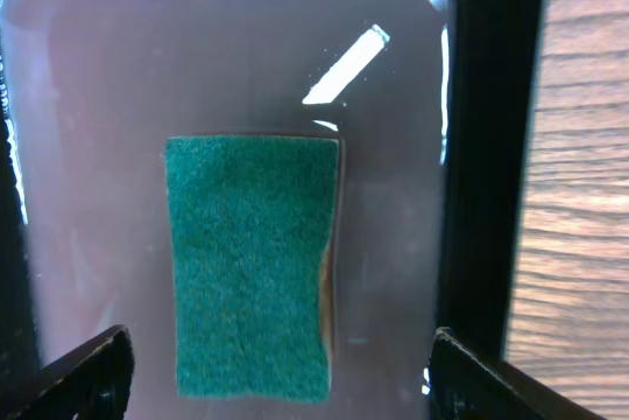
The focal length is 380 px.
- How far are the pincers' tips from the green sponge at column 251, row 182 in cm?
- Around 4.9 cm.
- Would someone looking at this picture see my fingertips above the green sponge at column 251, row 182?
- No.
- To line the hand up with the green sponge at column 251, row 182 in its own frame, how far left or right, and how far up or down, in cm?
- Left by 0.9 cm / up by 3.0 cm.
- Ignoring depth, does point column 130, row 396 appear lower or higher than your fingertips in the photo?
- Lower.
